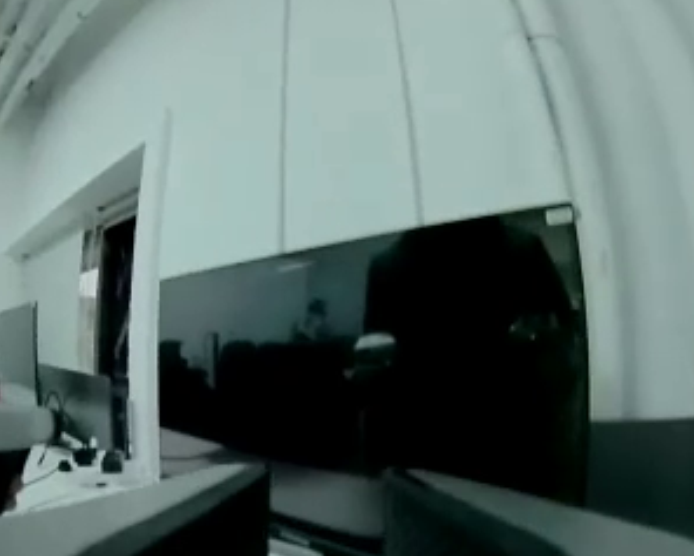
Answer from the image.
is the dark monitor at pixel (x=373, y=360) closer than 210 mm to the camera No.
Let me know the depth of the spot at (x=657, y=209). 417 mm.
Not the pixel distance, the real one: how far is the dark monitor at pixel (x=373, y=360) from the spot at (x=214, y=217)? 668 mm.
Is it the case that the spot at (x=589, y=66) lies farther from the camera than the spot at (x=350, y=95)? No.
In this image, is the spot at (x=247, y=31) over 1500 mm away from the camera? No.
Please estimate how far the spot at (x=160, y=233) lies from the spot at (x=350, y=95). 665 mm.
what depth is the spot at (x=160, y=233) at 973 mm.
